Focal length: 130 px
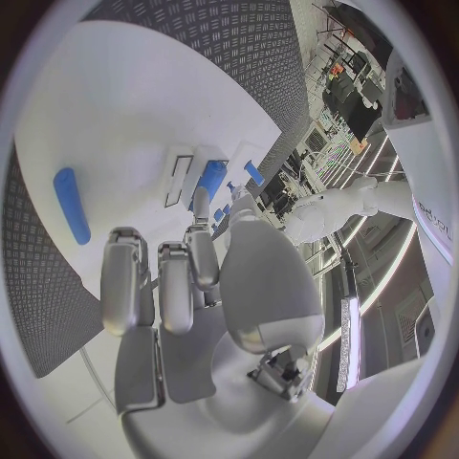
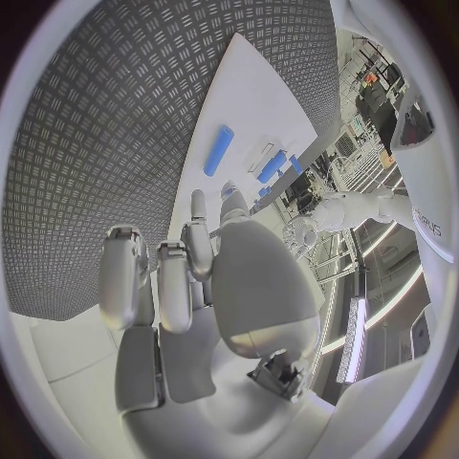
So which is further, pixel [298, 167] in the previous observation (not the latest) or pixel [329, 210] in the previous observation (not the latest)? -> The more distant is pixel [298, 167] in the previous observation (not the latest).
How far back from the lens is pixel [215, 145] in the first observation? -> That's 143 mm.
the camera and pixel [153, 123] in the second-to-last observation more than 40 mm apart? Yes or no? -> Yes.
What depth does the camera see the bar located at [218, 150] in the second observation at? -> Looks like 123 mm.
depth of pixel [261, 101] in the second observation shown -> The depth is 113 mm.
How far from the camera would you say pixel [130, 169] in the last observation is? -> Estimated at 95 mm.
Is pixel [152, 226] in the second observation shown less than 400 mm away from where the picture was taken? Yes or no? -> Yes.
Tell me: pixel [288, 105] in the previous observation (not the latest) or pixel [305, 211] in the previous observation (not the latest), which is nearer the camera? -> The nearer one is pixel [288, 105] in the previous observation (not the latest).
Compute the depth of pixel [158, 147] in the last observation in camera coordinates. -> Somewhere near 99 mm.
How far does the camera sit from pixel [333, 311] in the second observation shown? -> Somewhere near 1493 mm.
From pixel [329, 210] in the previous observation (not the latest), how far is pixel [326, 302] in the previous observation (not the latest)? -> Straight line: 2198 mm.
